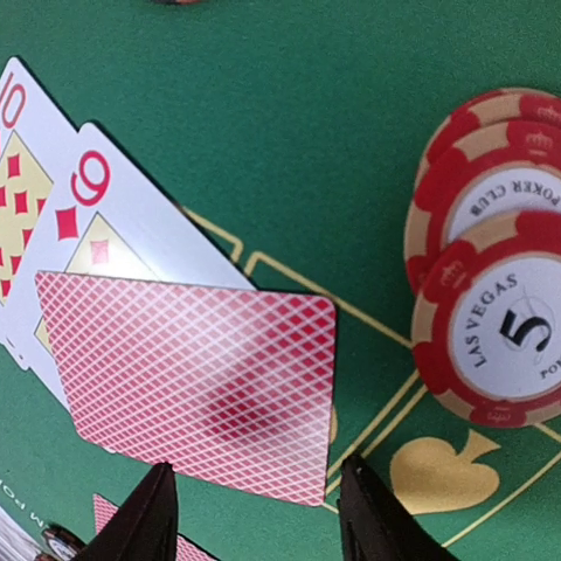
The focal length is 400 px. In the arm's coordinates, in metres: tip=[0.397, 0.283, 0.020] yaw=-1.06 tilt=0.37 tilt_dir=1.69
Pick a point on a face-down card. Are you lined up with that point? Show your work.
Face-down card: pixel (196, 386)
Spot straight below the gripper: (268, 463)
Offset right in the image ≈ -0.019 m
Offset up in the image ≈ 0.021 m
Image right, in the arm's axes = (cos(yaw), sin(yaw)) = (cos(-1.06), sin(-1.06)) = (0.489, -0.872)
Image up, in the arm's axes = (-sin(yaw), cos(yaw)) = (0.872, 0.489)
Move = offset right × image right + offset up × image up = -0.019 × (0.489, -0.872) + 0.021 × (0.872, 0.489) = (0.009, 0.027) m
New position = tip + move = (0.397, 0.283) + (0.009, 0.027) = (0.406, 0.310) m
Distance to move = √(0.009² + 0.027²) = 0.028 m
Lined up (within 0.02 m)? 0.028 ≥ 0.02, so no
